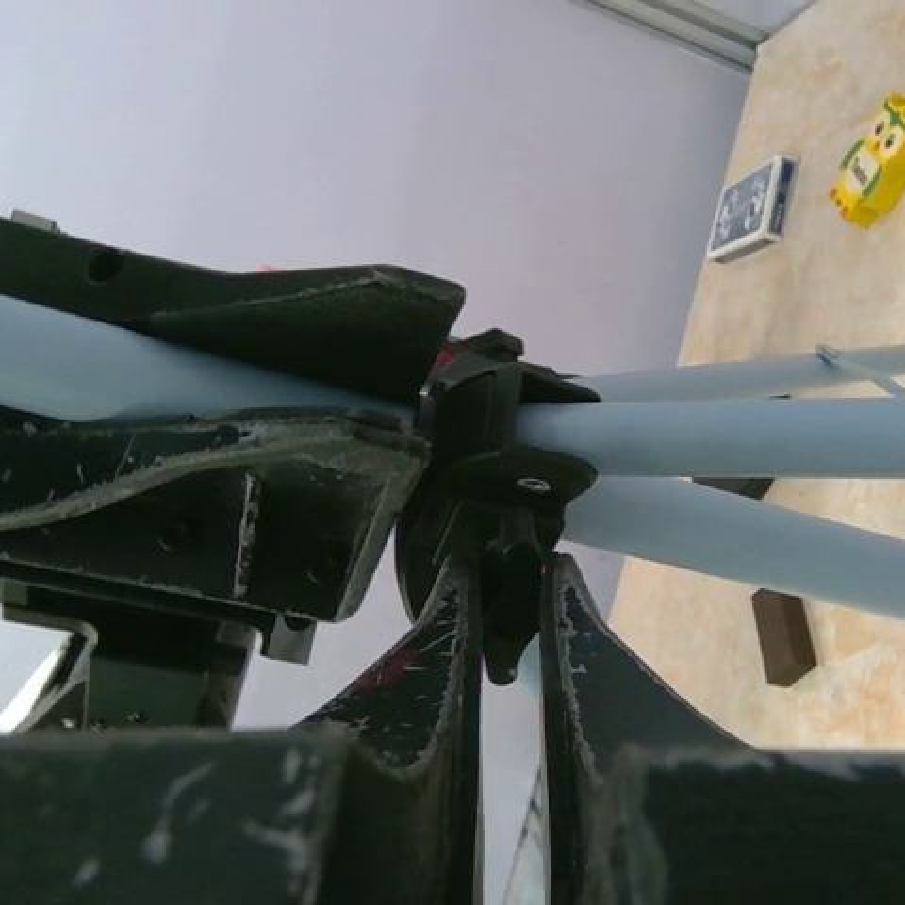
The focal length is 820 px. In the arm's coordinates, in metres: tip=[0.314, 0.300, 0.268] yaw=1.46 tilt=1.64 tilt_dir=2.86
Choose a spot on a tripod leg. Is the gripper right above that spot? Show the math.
Tripod leg: at (679, 523)
Spot straight below the gripper: (521, 570)
Offset right in the picture ≈ 0.006 m
Offset up in the picture ≈ 0.021 m
Picture right, in the arm's axes = (cos(yaw), sin(yaw)) = (cos(1.46), sin(1.46)) = (0.111, 0.994)
Picture up, in the arm's axes = (-sin(yaw), cos(yaw)) = (-0.994, 0.111)
Move = offset right × picture right + offset up × picture up = 0.006 × (0.111, 0.994) + 0.021 × (-0.994, 0.111) = (-0.020, 0.008) m
New position = tip + move = (0.314, 0.300) + (-0.020, 0.008) = (0.294, 0.308) m
Length of the move = √((-0.020)² + 0.008²) = 0.022 m
Lined up (within 0.02 m)? 0.022 ≥ 0.02, so no
